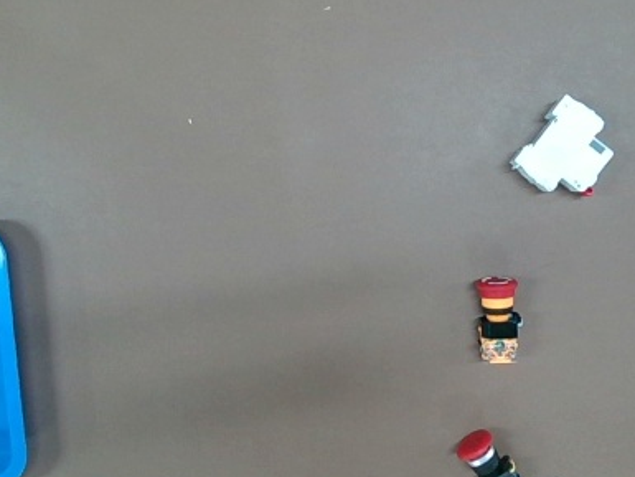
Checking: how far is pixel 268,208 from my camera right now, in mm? 622 millimeters
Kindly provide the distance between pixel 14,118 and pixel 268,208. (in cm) 26.2 centimeters
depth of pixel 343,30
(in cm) 59.8 centimeters
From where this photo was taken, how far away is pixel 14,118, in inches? 25.7 inches
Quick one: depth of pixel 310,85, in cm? 60.7 centimeters
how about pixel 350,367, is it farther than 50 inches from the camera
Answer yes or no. no
